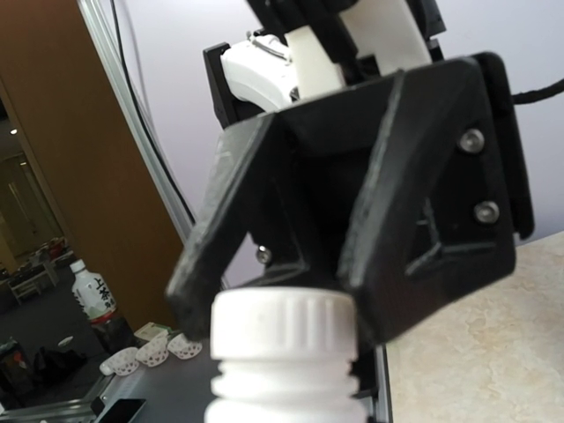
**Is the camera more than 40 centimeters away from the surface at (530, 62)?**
yes

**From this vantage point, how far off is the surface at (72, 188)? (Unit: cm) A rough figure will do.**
151 centimeters

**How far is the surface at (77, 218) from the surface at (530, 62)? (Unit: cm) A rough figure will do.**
146 centimeters

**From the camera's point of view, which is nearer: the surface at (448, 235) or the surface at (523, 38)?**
the surface at (448, 235)

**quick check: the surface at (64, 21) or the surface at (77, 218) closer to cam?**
the surface at (64, 21)

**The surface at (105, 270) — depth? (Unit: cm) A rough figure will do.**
159 centimeters

